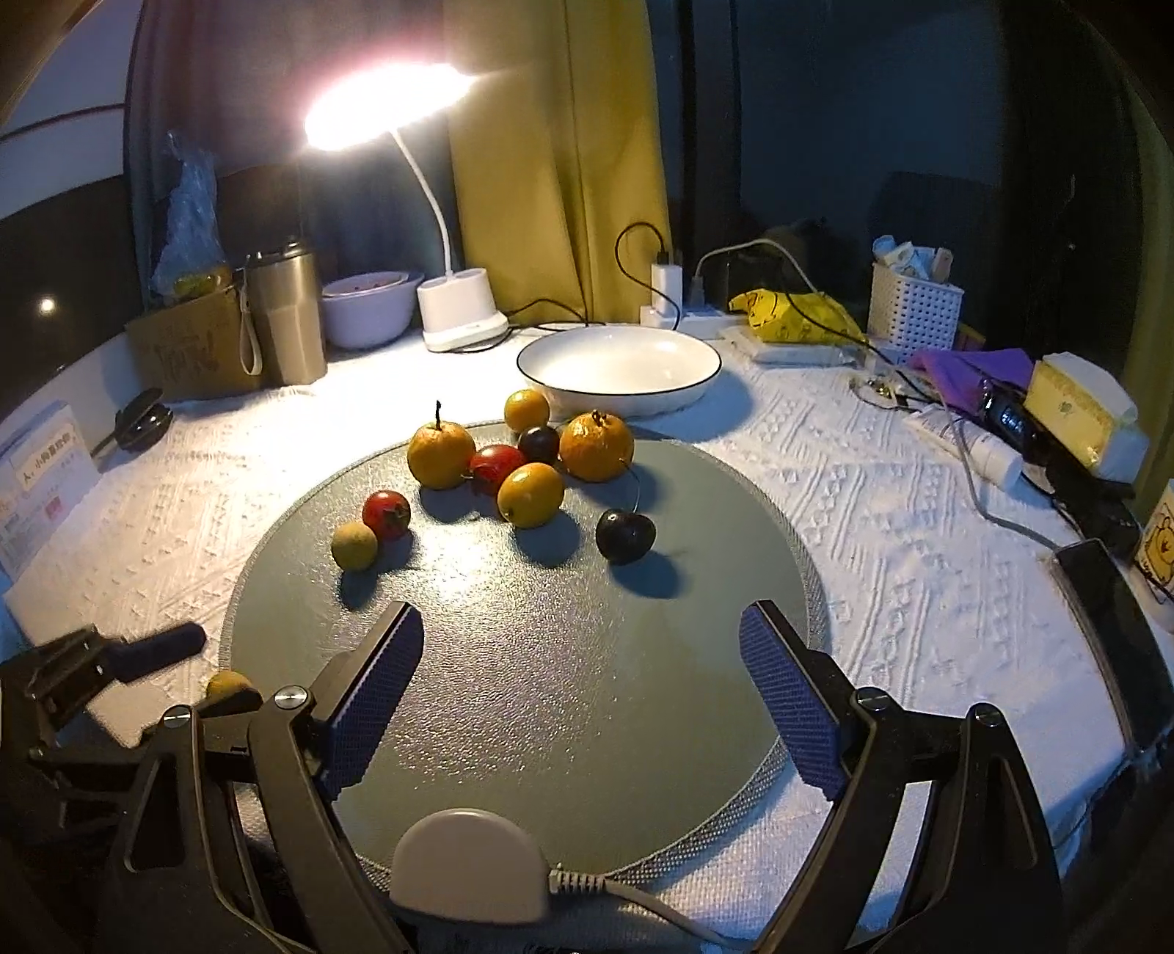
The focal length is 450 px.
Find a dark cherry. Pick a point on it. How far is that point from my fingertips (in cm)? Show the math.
Where the fingertips would meet: at (585, 605), depth ≈ 12.9 cm
Dark cherry: at (626, 536), depth ≈ 20.9 cm
Forward = object depth - fingertip depth = 20.9 - 12.9 = 8.0 cm
Right of the fingertips ≈ 2.0 cm
Down from the fingertips ≈ -1.1 cm
Total distance = sqrt(forward^2 + right^2 + down^2) = sqrt(8.0^2 + 2.0^2 + (-1.1)^2) = 8.3 cm
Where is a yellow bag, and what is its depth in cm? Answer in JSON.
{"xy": [793, 316], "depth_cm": 41.0}
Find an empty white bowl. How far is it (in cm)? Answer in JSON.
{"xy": [621, 368], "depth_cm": 41.7}
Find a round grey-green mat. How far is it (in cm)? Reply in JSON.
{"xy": [573, 720], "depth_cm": 15.2}
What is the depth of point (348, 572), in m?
0.21
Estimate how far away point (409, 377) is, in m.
0.43
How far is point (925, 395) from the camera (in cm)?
32.2
